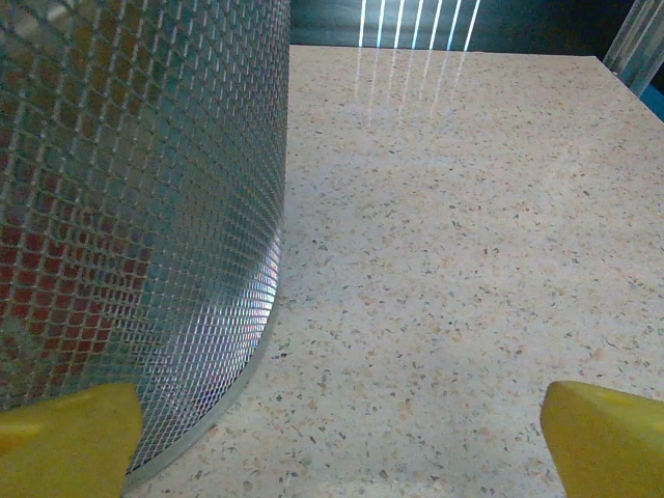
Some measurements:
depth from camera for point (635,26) 39.1 cm
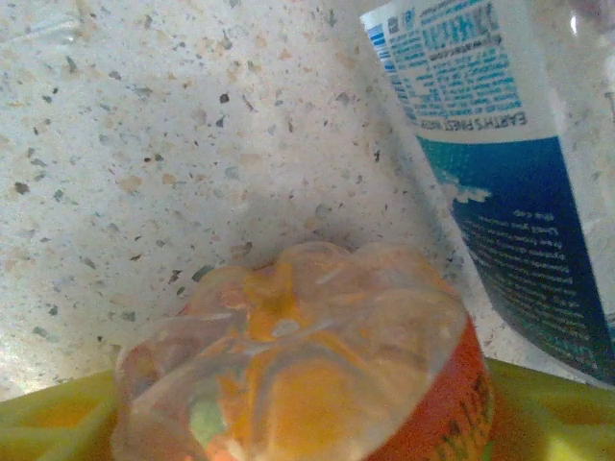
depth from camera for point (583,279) 7.0 cm
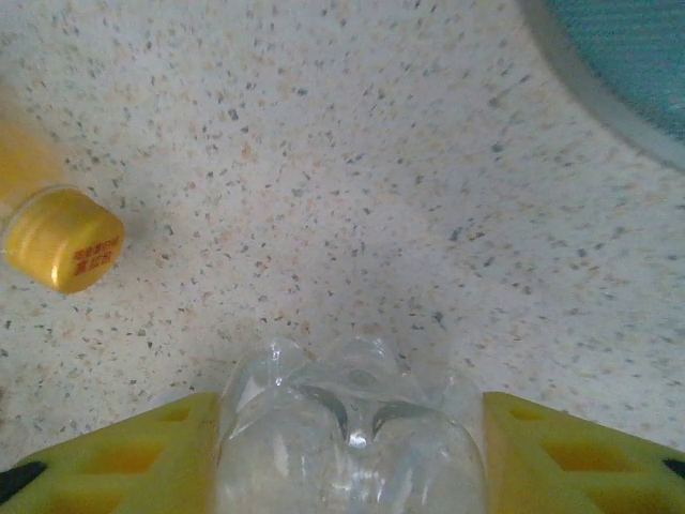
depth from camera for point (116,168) 16.6 cm
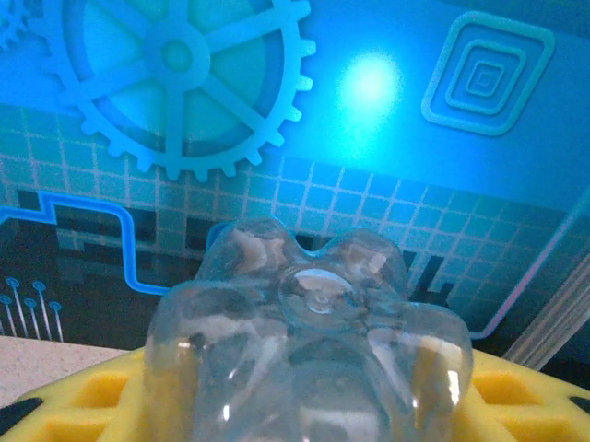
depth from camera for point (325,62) 38.2 cm
